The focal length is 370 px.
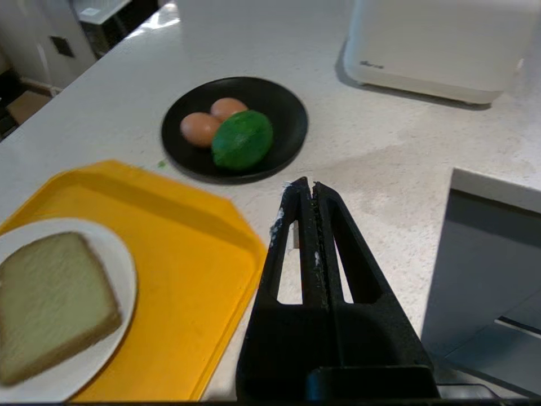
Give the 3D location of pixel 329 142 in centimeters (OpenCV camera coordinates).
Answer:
(8.1, -8.1, 49.3)

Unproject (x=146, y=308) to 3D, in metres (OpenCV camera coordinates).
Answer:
(-0.124, 0.106, 0.370)

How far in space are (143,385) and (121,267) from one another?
12.7cm

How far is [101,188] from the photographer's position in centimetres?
44.5

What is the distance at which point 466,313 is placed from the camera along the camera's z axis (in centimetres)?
77.9

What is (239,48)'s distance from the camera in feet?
2.086

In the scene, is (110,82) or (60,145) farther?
(110,82)

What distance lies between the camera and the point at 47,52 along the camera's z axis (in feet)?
5.121

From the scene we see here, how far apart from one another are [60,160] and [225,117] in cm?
23.0

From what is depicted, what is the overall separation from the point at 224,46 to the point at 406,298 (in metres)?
0.507

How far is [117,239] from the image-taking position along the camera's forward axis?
1.346 ft

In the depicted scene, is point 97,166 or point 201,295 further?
point 97,166

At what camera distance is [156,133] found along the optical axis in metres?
0.520

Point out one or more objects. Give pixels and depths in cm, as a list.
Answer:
- bread [54,301]: 36.2 cm
- yellow tray [186,242]: 41.0 cm

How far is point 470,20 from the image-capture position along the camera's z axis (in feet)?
1.413

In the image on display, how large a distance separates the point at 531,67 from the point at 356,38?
0.322 metres

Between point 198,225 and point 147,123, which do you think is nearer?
point 198,225

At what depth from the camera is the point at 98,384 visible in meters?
0.332
